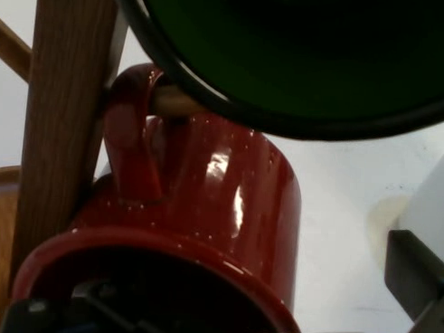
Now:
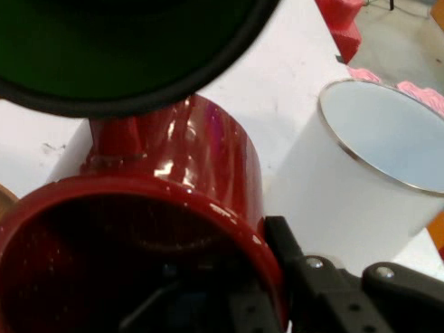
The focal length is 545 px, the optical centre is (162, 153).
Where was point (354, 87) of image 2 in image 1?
out of view
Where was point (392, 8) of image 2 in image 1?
out of view
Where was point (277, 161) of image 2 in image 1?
[408, 179]
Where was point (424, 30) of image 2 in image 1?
out of view
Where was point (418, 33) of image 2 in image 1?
out of view
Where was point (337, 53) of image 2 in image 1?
out of view
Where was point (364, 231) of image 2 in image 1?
out of view
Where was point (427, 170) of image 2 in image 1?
out of view
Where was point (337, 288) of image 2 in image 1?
on the gripper
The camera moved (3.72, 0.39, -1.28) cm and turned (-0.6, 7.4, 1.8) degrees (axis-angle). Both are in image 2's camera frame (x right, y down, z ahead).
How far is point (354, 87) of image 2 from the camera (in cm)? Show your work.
In image 1: out of view, so can't triangulate
Depth: about 37.8 cm
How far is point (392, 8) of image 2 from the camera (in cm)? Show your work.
In image 1: out of view, so can't triangulate
Depth: about 247.7 cm
